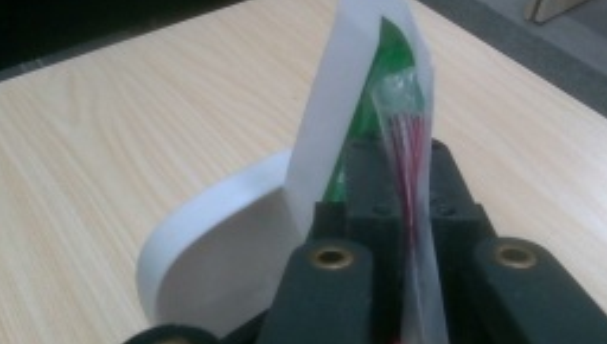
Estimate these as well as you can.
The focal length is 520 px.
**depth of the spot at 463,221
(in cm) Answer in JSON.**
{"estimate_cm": 8}

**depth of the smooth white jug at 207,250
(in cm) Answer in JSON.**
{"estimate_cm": 14}

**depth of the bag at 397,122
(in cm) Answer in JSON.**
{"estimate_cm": 9}

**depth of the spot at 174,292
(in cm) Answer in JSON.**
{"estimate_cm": 14}

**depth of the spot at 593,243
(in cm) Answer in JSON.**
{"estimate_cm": 34}

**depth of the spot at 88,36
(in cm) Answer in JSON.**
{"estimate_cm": 88}

